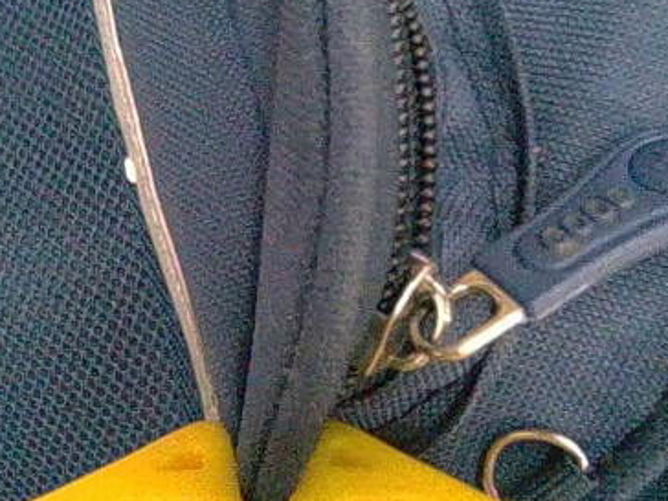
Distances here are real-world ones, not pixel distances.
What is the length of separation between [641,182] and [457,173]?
0.079 feet

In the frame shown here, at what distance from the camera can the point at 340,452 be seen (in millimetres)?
84

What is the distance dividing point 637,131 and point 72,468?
9.5 centimetres

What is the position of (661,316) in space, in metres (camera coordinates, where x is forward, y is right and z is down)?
(0.106, 0.045, 0.009)

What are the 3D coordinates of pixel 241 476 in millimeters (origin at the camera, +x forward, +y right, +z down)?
(79, -10, 24)

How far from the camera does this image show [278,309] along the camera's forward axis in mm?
84

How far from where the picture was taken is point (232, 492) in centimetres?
7.4

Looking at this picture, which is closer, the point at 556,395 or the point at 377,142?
the point at 377,142

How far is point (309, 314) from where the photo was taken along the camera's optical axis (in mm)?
80

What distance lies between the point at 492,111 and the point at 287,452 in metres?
0.05

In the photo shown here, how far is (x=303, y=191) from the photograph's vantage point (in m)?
0.08

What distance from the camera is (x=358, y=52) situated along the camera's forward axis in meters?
0.08

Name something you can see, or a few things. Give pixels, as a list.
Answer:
- zipper (415, 123)

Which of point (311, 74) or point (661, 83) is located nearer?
point (311, 74)

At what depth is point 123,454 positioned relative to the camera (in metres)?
0.10

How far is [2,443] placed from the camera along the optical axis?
0.356 feet
